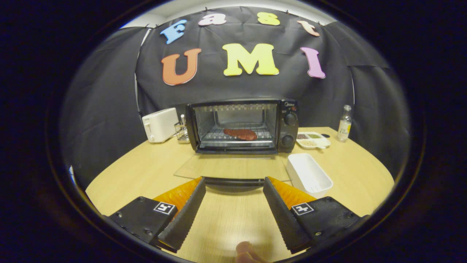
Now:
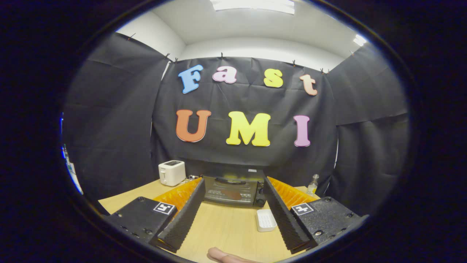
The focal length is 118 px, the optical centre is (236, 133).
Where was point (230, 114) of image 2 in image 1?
[224, 46]
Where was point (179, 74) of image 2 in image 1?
[161, 32]
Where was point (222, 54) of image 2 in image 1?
[206, 8]
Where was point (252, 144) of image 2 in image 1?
[257, 73]
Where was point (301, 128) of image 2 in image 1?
[311, 59]
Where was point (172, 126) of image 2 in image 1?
[158, 75]
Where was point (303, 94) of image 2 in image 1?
[305, 33]
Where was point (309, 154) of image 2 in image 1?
[326, 89]
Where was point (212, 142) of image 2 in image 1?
[207, 78]
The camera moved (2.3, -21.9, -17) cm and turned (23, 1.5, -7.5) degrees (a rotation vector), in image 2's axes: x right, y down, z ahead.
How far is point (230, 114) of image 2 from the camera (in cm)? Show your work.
Match in image 1: (224, 46)
Lens distortion: too large to triangulate
Estimated depth ≈ 97.3 cm
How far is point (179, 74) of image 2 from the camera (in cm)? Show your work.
Match in image 1: (161, 32)
Lens distortion: too large to triangulate
Estimated depth ≈ 101.1 cm
